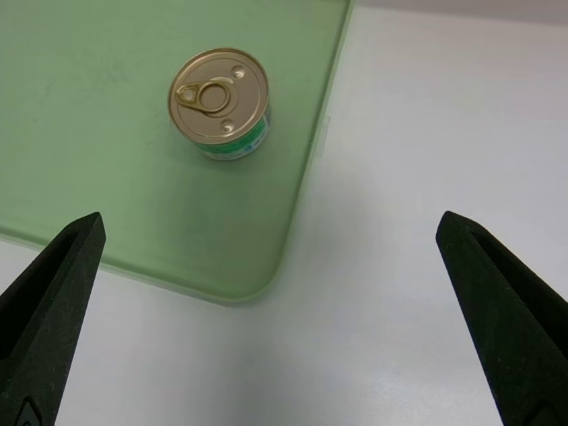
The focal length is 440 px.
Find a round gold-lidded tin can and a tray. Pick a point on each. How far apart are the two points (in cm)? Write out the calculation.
Round gold-lidded tin can: at (220, 89), depth ≈ 28.0 cm
Tray: at (20, 138), depth ≈ 34.8 cm
Gap across the image ≈ 16.2 cm
Depth gap = 34.8 − 28.0 = 6.8 cm
Distance = √(gap across the image² + depth gap²) = √(16.2² + 6.8²) = 17.6 cm
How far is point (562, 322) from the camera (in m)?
0.081
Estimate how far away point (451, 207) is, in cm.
27.3
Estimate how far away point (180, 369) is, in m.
0.292
